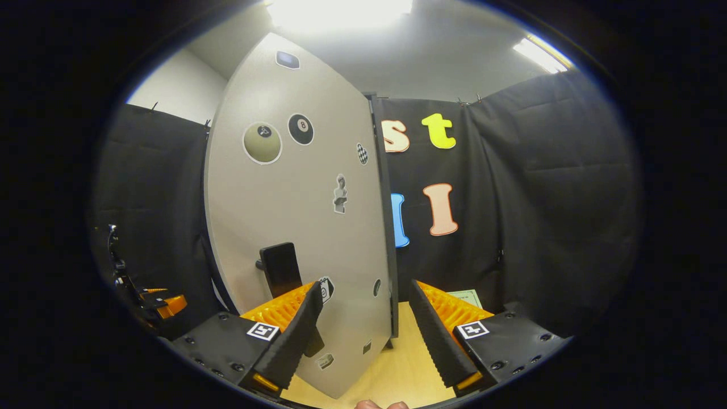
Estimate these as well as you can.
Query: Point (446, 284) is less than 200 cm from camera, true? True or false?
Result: True
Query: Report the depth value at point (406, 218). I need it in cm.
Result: It's about 90.9 cm away.
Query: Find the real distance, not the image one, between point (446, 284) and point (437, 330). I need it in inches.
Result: About 40.8 in.
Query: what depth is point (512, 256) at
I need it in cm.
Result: It's roughly 68.2 cm from the lens.
